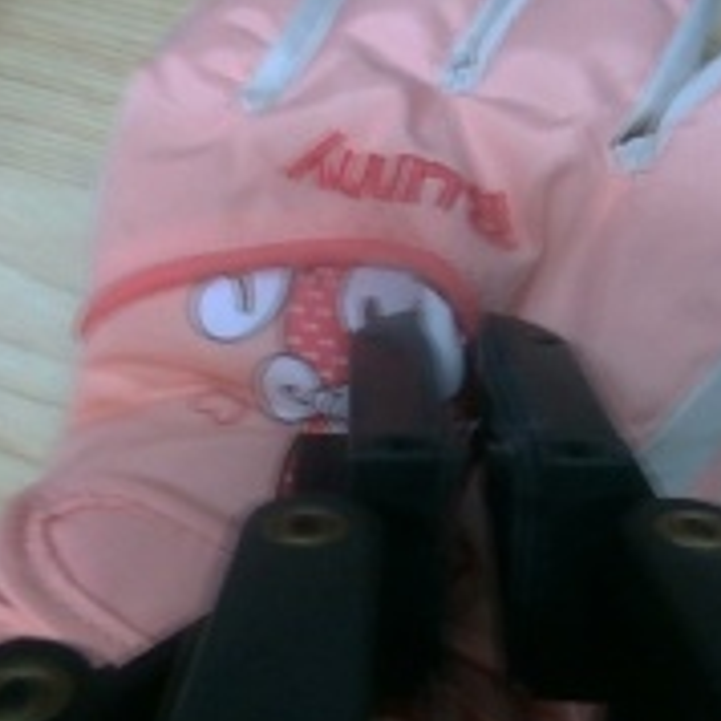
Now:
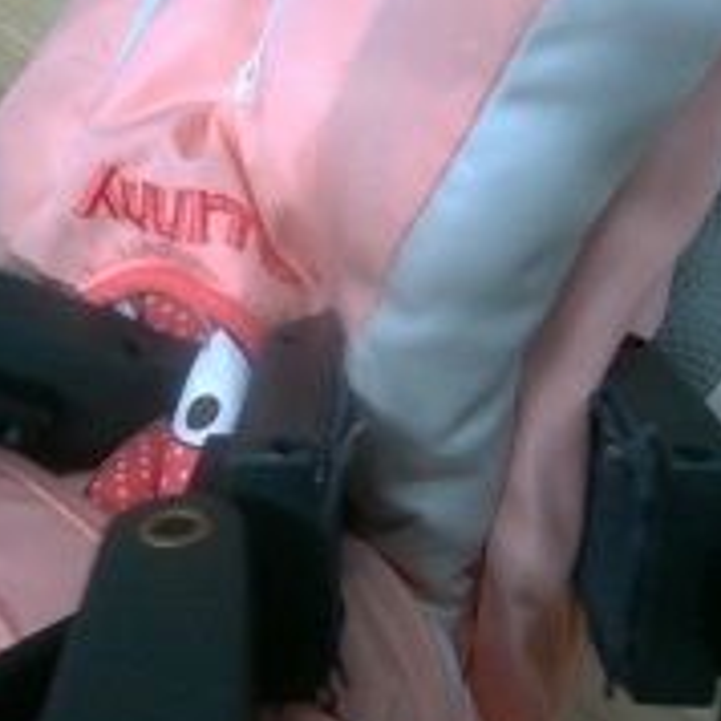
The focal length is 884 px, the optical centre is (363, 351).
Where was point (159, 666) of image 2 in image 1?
on the gripper
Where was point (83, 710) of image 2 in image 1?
on the gripper
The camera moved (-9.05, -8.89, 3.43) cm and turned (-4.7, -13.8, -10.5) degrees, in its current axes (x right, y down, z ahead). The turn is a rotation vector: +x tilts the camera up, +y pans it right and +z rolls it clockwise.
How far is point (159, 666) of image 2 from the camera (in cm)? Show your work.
Match in image 1: it moves with the camera, so can't triangulate
Depth ≈ 5.5 cm
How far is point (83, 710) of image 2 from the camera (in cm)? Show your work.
Match in image 1: it moves with the camera, so can't triangulate
Depth ≈ 5.1 cm
